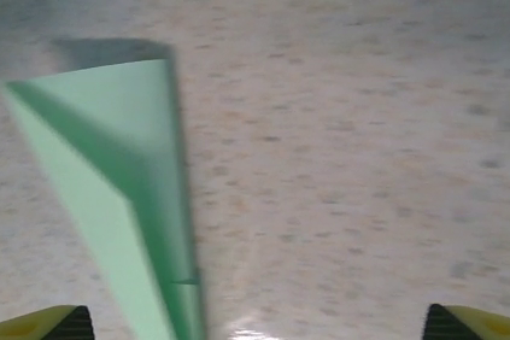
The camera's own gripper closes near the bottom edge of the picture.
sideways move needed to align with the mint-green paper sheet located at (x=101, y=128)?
About 0.073m left, I think.
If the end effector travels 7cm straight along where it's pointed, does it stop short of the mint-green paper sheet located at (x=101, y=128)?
yes
